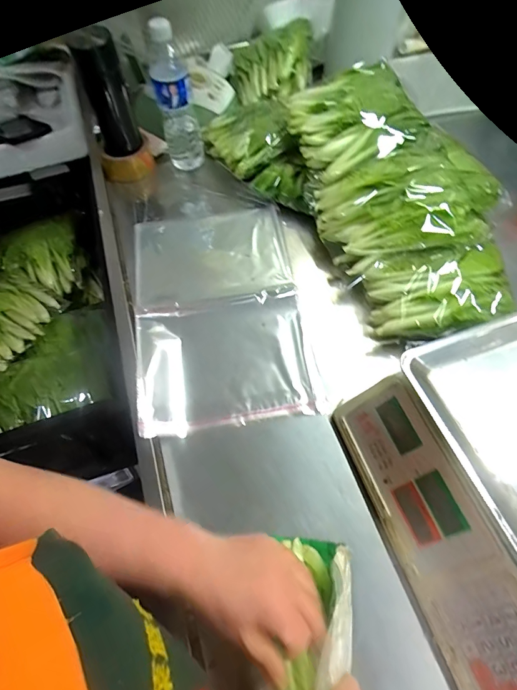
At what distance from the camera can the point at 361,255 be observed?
546 mm

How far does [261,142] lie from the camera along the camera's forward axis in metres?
0.67

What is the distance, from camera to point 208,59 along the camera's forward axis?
0.90m

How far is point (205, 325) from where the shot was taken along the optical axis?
0.57 metres

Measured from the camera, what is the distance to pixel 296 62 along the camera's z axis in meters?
0.76

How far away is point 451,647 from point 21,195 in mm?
1038

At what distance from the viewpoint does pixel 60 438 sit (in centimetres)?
53.4

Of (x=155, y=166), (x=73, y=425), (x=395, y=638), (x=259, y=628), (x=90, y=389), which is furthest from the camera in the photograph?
(x=155, y=166)

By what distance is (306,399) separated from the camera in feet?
1.66

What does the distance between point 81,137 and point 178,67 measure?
306 mm

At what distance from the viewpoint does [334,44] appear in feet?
2.60

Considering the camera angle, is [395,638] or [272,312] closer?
[395,638]

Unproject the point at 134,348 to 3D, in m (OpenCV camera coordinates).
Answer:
(-0.171, 0.005, 0.531)

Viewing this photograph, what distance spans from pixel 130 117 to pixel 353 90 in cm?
40.2

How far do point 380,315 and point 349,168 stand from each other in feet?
0.83

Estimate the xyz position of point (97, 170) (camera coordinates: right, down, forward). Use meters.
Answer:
(-0.308, -0.333, 0.733)

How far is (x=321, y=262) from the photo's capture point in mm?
641

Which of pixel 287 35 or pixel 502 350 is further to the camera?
pixel 287 35

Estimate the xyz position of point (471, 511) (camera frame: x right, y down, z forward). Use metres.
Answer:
(0.202, 0.157, 0.364)

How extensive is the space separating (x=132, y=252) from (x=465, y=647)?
0.66m

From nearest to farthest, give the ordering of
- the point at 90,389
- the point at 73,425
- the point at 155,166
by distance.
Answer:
the point at 73,425 → the point at 90,389 → the point at 155,166

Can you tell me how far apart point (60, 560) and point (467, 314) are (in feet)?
1.61

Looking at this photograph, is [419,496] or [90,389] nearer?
[419,496]
